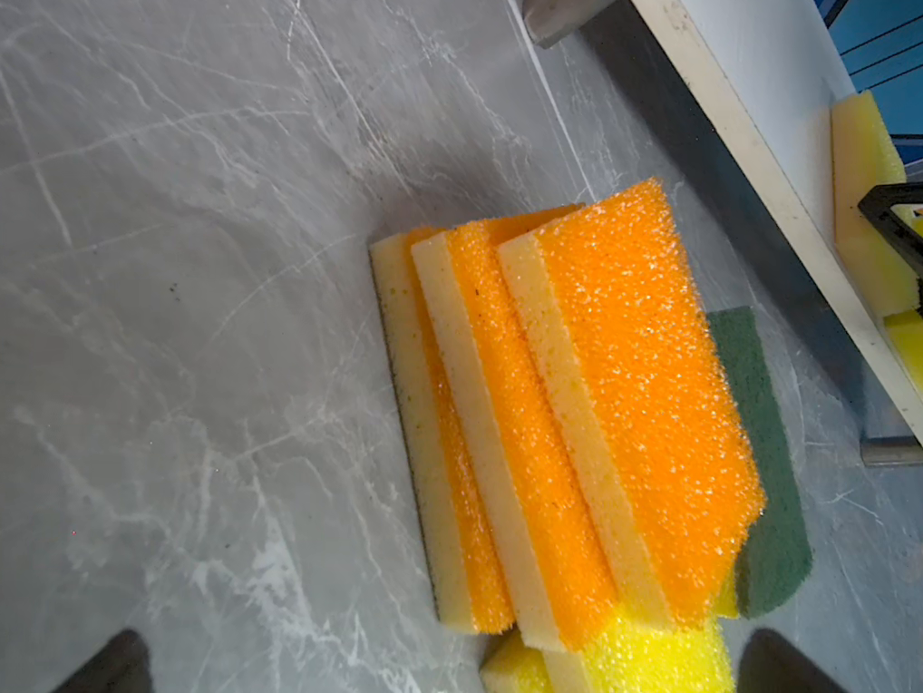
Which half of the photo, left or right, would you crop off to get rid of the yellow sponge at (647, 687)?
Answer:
Right.
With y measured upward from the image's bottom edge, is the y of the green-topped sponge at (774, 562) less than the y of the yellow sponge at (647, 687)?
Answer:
No.
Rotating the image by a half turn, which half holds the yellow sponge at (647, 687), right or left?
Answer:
Left.
